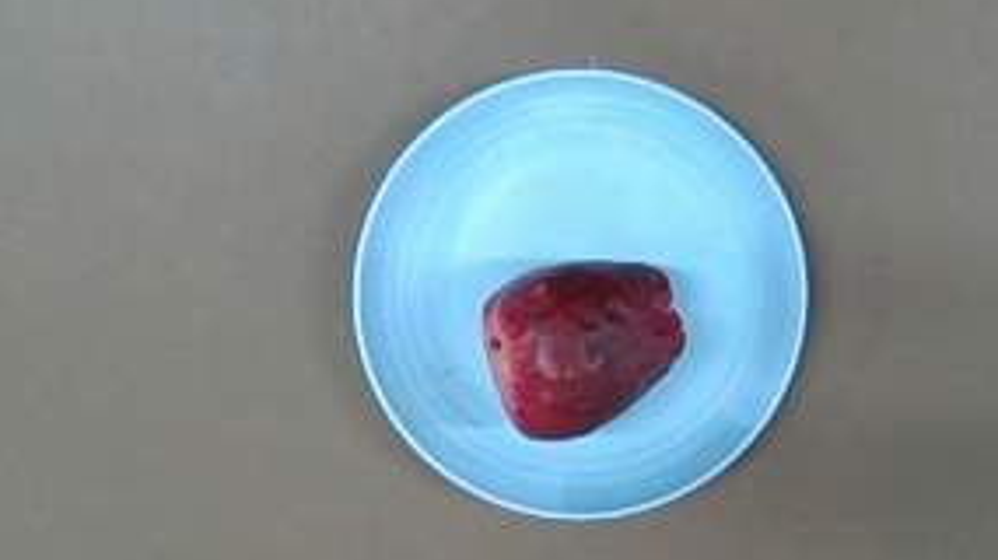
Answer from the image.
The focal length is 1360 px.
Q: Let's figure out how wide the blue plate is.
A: 20.0 cm
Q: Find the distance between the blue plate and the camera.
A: 61.3 cm
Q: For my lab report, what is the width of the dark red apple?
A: 8.3 cm
